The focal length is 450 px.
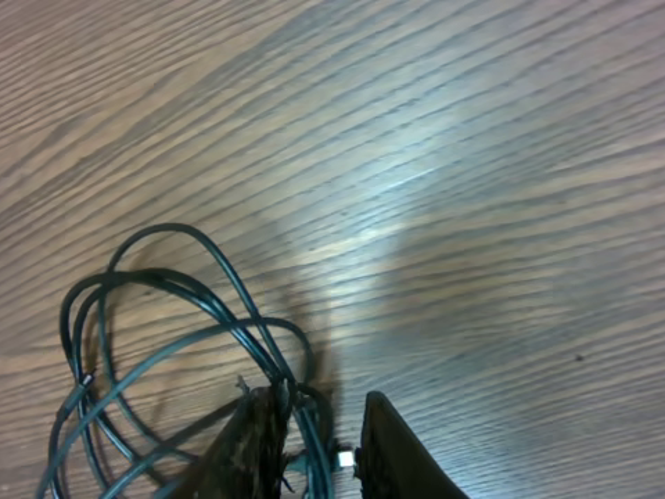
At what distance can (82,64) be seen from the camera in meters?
0.259

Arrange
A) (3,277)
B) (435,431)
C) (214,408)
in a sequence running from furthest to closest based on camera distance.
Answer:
(3,277)
(214,408)
(435,431)

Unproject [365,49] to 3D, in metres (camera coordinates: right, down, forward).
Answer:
(0.017, -0.102, 0.227)

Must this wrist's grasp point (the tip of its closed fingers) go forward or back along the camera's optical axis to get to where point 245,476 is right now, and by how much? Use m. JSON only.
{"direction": "back", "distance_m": 0.034}

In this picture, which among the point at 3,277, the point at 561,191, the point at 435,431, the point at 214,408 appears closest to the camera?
the point at 561,191

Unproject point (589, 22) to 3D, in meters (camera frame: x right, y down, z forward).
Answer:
(0.119, -0.105, 0.206)

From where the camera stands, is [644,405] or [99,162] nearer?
[644,405]

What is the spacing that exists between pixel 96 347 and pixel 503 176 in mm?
252

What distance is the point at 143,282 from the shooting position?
0.255 metres

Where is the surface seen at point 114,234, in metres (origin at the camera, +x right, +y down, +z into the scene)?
(-0.129, -0.009, 0.263)

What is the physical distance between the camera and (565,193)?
0.214 m

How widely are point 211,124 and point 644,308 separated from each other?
0.237 metres

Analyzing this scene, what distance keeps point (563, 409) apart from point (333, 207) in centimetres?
15.3

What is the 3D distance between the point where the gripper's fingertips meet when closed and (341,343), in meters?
0.147

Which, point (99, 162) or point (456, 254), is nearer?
point (456, 254)

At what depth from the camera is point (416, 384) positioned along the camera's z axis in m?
0.235

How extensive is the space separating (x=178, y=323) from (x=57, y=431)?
112mm

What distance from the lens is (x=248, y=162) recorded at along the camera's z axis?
24.4 centimetres

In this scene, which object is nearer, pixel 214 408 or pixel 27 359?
pixel 214 408

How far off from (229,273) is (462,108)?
0.148 meters

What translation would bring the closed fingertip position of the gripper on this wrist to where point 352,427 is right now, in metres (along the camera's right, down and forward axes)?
(0.012, 0.062, 0.149)

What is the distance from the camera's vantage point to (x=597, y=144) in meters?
0.210

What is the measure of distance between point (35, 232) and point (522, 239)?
0.282 meters

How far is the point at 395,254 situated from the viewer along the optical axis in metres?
0.232

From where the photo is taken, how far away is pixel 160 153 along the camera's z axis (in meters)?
0.253

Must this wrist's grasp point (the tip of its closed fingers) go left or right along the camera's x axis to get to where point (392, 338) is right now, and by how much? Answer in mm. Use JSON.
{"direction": "right", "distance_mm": 33}

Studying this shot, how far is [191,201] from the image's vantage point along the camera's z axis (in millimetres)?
252
